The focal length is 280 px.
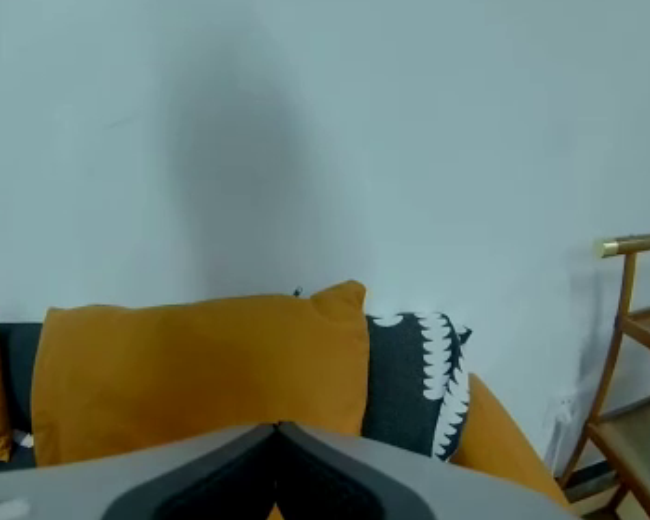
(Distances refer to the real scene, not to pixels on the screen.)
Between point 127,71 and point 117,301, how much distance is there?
42.6 centimetres

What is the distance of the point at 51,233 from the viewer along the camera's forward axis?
421 millimetres

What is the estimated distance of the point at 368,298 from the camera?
1.459ft

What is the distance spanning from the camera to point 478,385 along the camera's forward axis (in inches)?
16.11

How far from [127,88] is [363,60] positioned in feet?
1.270

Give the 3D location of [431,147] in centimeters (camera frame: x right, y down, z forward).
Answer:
(15.9, -16.6, 40.0)

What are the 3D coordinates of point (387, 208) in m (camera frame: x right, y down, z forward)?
(0.093, -0.076, 0.419)

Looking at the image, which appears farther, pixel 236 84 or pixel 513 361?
pixel 513 361

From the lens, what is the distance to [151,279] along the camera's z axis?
0.440 metres

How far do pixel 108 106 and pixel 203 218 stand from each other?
0.278 meters

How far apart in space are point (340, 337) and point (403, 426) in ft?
0.657

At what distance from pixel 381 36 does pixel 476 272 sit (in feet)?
1.271

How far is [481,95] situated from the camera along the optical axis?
0.382 metres

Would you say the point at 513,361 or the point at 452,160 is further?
the point at 513,361

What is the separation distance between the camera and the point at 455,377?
0.376 meters

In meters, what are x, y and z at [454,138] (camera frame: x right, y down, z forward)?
(0.194, -0.182, 0.397)

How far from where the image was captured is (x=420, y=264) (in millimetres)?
435

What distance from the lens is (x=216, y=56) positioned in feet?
1.211

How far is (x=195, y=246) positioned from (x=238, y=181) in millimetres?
128

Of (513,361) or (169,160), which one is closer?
(169,160)

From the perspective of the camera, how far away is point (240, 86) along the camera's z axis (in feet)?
1.249
